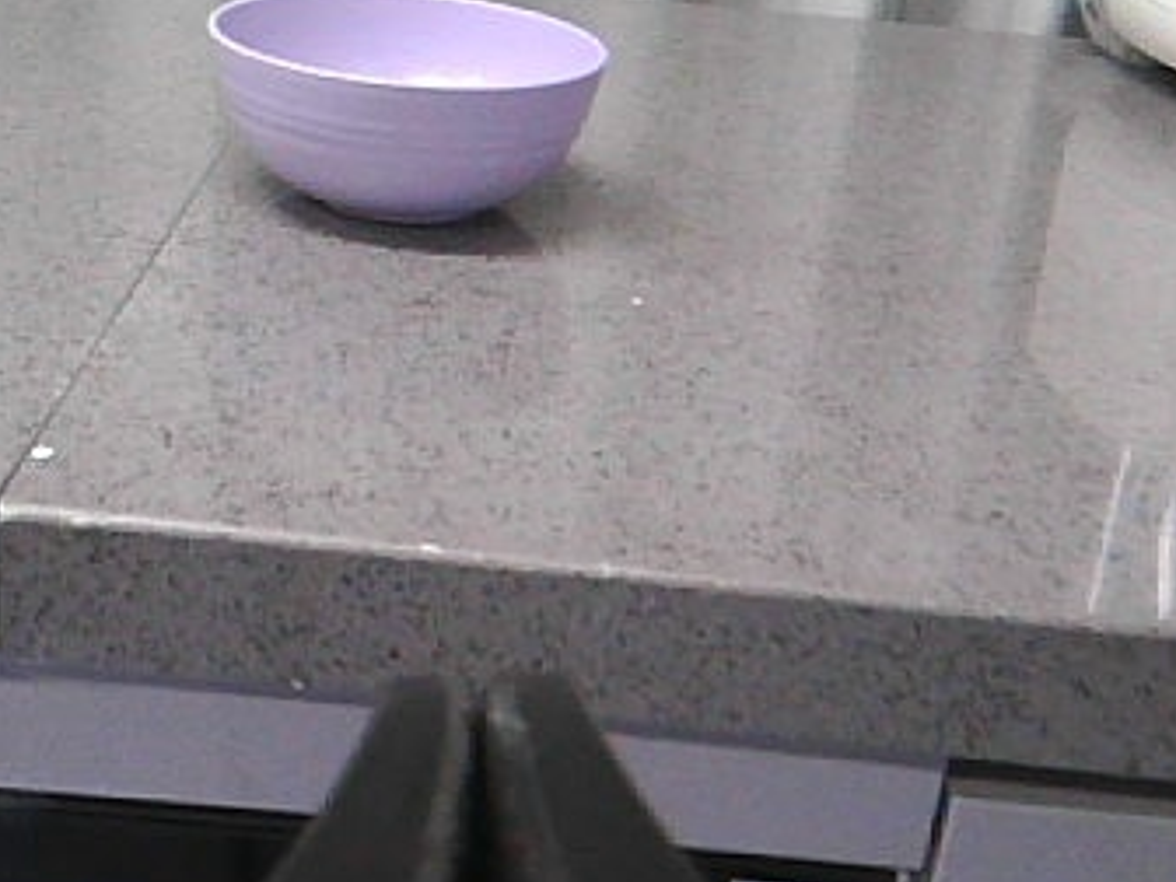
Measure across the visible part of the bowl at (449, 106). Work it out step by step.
True size ~ 11.8 cm
Edge pixels: (225, 106), (589, 106)
Size in the image = 589 - 225 = 364 px
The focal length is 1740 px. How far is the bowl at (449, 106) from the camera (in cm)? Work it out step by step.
Distance = focal length * true size / size in the image = 1740 * 11.8 / 364 = 56.4 cm
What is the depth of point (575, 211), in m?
0.616
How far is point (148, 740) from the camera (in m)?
0.415
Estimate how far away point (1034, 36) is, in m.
0.973
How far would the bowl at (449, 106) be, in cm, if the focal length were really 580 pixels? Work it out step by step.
Distance = focal length * true size / size in the image = 580 * 11.8 / 364 = 18.8 cm
